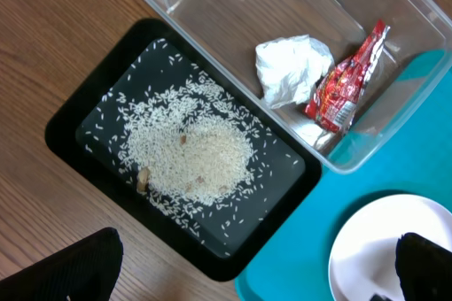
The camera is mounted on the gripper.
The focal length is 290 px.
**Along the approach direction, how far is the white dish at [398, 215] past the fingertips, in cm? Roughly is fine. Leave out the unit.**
22

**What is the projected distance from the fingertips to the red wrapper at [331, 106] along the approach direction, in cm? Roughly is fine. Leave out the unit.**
25

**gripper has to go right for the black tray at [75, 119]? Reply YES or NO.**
NO

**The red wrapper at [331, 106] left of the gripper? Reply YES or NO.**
NO

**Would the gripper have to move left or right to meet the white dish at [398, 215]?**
right

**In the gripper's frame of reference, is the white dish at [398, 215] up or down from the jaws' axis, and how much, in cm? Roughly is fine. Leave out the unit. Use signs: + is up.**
-18

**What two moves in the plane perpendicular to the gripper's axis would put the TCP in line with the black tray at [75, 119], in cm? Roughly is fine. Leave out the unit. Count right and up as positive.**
[-22, -5]

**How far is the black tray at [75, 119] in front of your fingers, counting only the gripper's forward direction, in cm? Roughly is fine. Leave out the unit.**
24

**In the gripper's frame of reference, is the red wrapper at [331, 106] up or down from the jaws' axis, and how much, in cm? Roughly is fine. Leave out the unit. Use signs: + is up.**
-4

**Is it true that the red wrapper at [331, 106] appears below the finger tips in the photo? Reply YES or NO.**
NO

